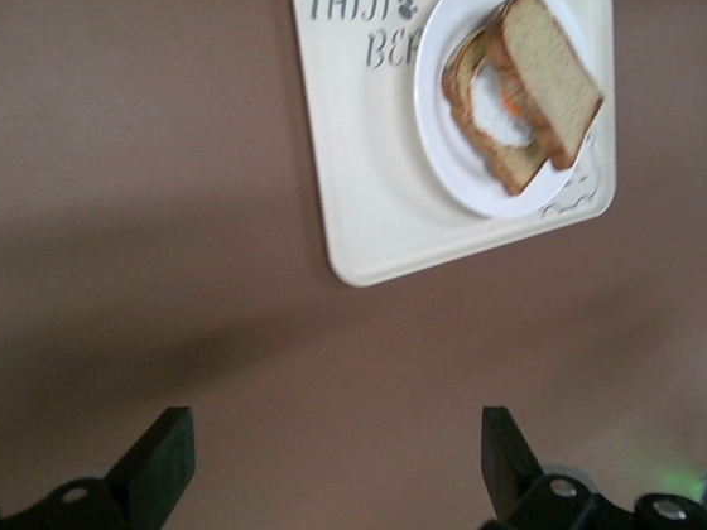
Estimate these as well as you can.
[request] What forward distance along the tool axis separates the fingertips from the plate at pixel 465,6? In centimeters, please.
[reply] Around 28.0 cm forward.
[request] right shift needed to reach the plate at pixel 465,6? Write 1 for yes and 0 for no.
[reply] 1
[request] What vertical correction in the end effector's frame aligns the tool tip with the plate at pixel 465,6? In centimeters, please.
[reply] Move the gripper 23.5 cm up.
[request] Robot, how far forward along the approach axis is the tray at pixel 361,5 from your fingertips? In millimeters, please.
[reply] Roughly 251 mm ahead of the tips.
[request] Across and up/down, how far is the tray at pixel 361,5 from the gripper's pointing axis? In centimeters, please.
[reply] You'd move 0.3 cm right and 22.5 cm up.
